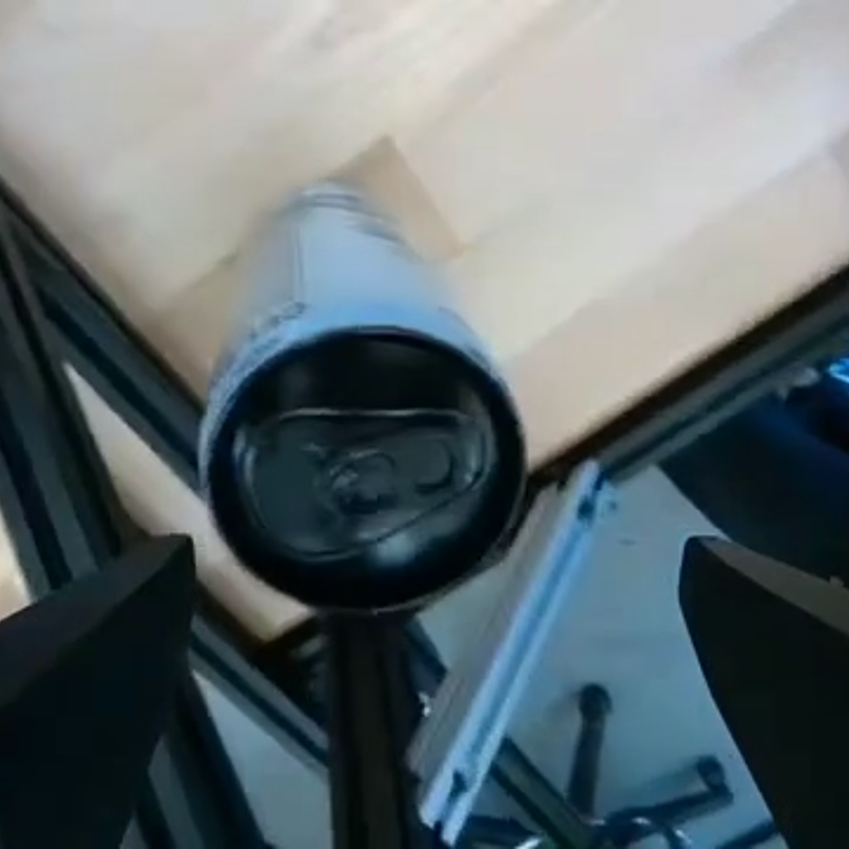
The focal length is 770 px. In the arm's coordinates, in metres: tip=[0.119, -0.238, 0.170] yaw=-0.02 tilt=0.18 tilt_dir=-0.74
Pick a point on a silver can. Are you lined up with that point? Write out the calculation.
Silver can: at (357, 449)
Spot straight below the gripper: (401, 470)
Error right in the image ≈ -0.008 m
Error up in the image ≈ 0.005 m
Image right, in the arm's axes = (cos(yaw), sin(yaw)) = (cos(-0.02), sin(-0.02)) = (1.000, -0.020)
Image up, in the arm's axes = (-sin(yaw), cos(yaw)) = (0.020, 1.000)
Move = error right × image right + error up × image up = -0.008 × (1.000, -0.020) + 0.005 × (0.020, 1.000) = (-0.008, 0.005) m
Goal = tip + move = (0.119, -0.238) + (-0.008, 0.005) = (0.111, -0.233) m
Length of the move = √((-0.008)² + 0.005²) = 0.009 m
Lined up (within 0.02 m)? 0.009 < 0.02, so yes
